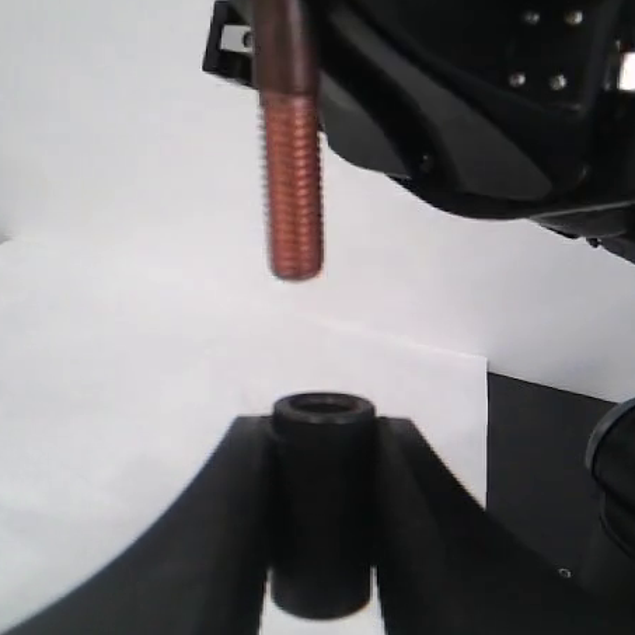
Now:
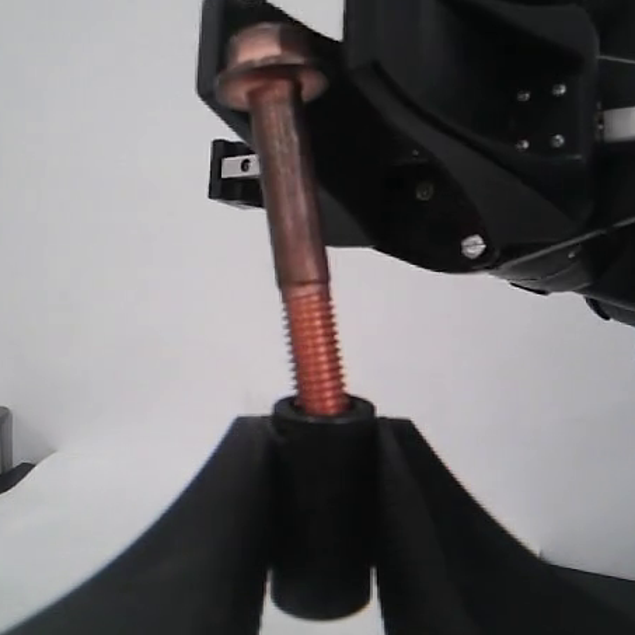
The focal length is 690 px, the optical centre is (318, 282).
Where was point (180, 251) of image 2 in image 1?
[142, 29]
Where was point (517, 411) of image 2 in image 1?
[487, 229]
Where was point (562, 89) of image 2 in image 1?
moved
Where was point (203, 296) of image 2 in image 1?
[168, 84]
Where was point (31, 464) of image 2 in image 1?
out of view
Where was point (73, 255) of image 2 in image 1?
[21, 24]
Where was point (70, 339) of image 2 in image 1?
[21, 122]
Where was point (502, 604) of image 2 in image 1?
on the gripper
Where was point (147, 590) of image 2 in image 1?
on the gripper
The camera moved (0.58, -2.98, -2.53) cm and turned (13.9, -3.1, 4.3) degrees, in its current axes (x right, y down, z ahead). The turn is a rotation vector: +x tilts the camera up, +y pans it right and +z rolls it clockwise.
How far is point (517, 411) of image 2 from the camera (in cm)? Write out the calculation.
Match in image 1: (487, 229)
Lens distortion: small
Without the rotation = (487, 229) rotated by (-13.9, 3.1, -4.3) degrees = (531, 384)
Disparity in y = 384 − 411 = -27 px
Pixels from centre = 384 − 282 = 102 px
Depth = (focal length × move down − pixels from centre × move ahead) ÷ disparity = (690 × (-2.98) − 102 × (-2.53)) ÷ (-27) = (-2056.2 − (-258.06)) ÷ (-27) = -1798.14 ÷ (-27) = 66.6 cm
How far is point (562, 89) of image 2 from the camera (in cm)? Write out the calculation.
Match in image 1: it moved, so can't triangulate
Estimated depth ≈ 16.1 cm
